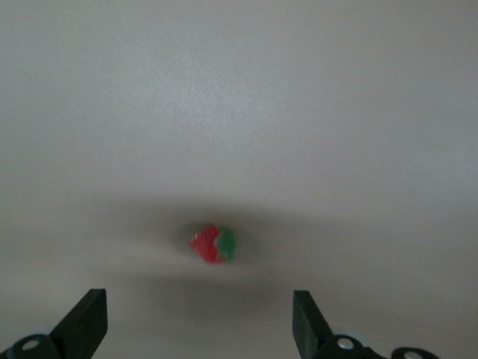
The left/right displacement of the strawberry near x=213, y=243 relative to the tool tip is 0.5 cm to the right.
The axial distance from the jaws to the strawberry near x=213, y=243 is 7.9 cm.
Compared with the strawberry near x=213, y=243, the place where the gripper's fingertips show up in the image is lower.
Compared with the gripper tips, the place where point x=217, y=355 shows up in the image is lower.
